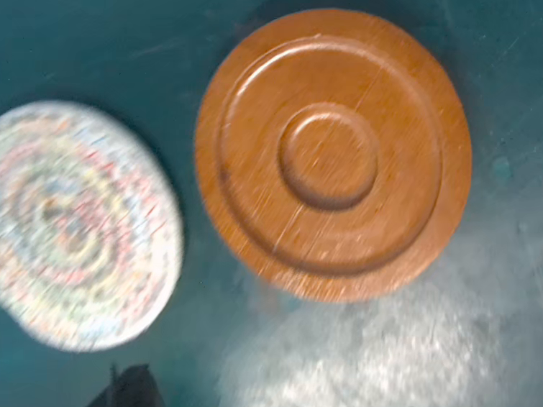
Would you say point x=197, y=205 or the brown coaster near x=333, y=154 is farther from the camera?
point x=197, y=205
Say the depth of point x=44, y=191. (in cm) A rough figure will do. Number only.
24
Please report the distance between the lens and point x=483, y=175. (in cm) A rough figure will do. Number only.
18
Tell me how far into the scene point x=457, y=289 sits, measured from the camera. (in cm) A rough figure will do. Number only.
20
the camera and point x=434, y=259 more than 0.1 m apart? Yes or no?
Yes
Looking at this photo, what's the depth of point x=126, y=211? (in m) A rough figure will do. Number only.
0.23
